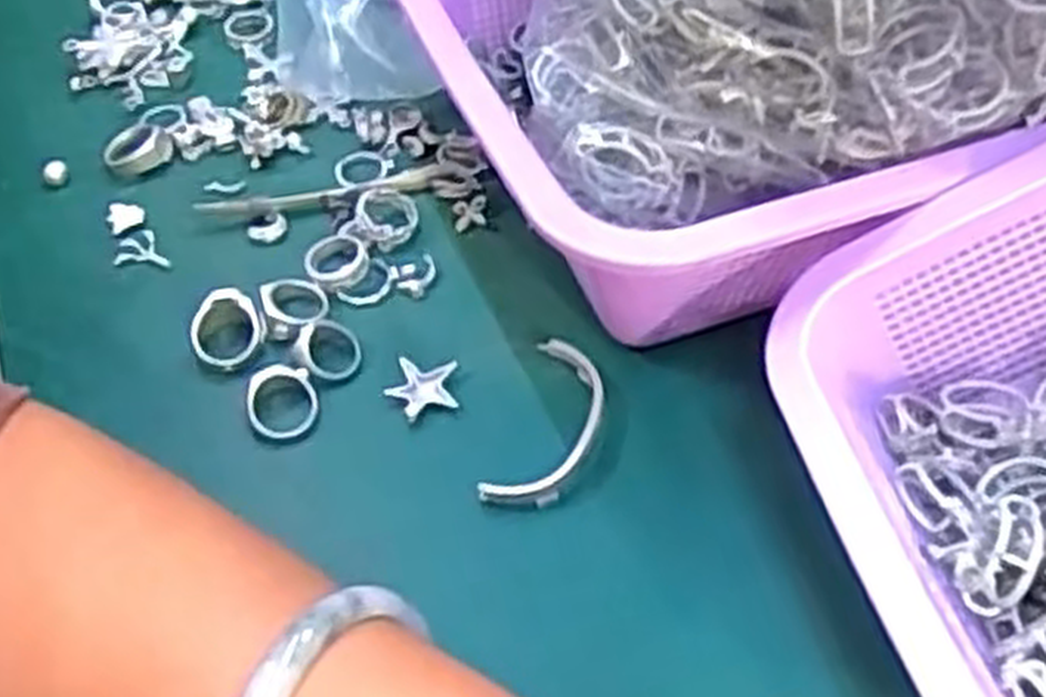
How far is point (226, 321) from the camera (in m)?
0.408
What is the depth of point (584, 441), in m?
0.369
